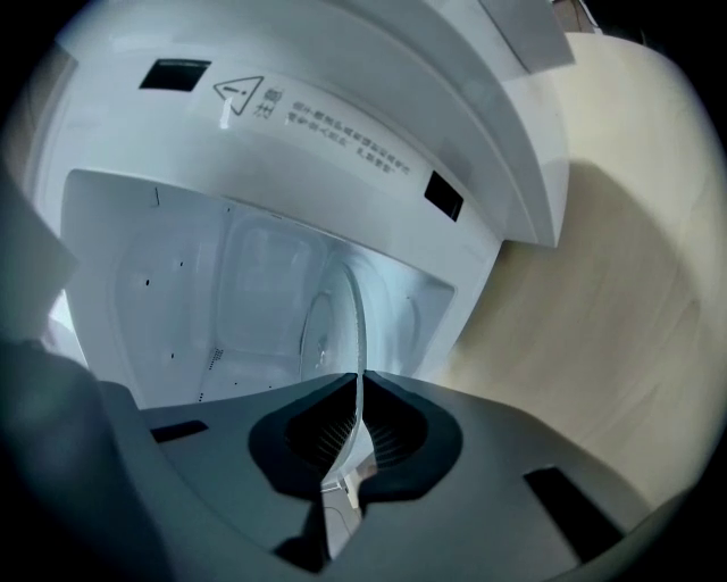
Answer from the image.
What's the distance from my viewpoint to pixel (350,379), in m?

0.096 m.

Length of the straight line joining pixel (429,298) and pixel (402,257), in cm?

5.4 cm.

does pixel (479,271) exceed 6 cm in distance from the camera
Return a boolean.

True

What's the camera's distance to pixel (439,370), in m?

0.113 m.

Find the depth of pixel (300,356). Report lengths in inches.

13.1 in.

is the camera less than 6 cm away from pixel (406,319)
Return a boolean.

False

